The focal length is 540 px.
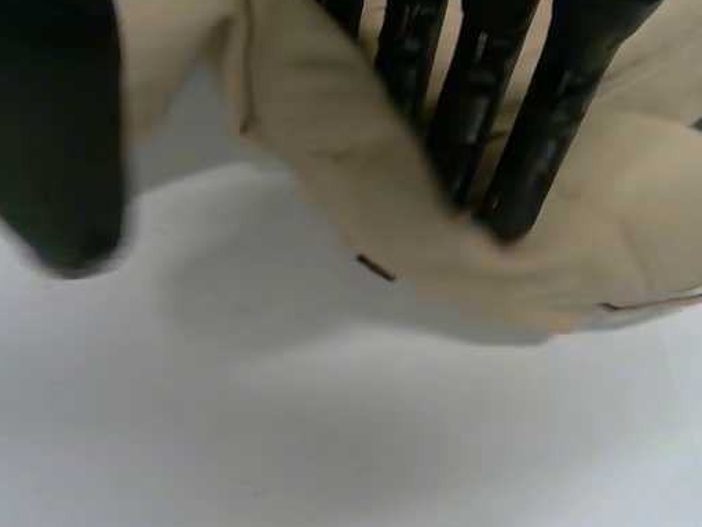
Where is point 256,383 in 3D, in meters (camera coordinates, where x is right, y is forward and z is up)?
(-0.032, 0.183, -0.041)

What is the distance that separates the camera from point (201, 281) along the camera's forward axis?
0.605 ft

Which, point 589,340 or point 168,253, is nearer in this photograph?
point 168,253

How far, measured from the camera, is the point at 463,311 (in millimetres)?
215

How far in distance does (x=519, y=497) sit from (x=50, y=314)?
18.1 centimetres

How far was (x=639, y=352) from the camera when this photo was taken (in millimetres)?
242

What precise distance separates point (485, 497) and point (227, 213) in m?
0.14

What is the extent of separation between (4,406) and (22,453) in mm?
15

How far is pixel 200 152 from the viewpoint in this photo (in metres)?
0.19

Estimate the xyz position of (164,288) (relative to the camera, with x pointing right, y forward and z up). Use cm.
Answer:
(-6.3, 18.0, -0.8)

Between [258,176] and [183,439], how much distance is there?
96 millimetres

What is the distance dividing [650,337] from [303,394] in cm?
16.1

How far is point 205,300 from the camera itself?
183mm

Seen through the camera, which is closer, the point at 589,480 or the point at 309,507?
the point at 309,507

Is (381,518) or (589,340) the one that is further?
(589,340)

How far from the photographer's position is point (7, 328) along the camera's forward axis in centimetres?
16.1

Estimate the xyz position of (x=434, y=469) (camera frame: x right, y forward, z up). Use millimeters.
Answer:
(30, 200, -76)

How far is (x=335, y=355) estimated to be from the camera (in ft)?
0.64

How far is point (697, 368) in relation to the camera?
0.25 m

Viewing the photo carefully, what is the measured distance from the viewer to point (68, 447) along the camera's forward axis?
0.530 ft

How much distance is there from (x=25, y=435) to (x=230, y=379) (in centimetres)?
6.4
